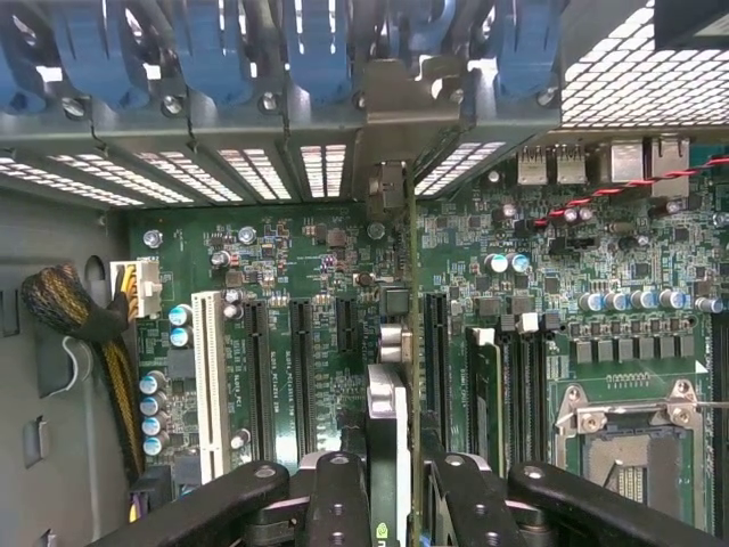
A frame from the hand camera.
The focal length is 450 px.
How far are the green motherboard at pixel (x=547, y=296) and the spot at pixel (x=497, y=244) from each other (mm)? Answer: Approximately 35mm.
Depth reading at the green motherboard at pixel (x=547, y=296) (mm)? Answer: About 214mm from the camera.
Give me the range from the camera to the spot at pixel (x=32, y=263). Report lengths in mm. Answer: 145mm from the camera.
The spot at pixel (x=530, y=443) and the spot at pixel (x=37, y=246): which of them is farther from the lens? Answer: The spot at pixel (x=530, y=443), by depth.
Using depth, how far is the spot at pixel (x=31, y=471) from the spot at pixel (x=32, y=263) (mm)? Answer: Approximately 66mm.
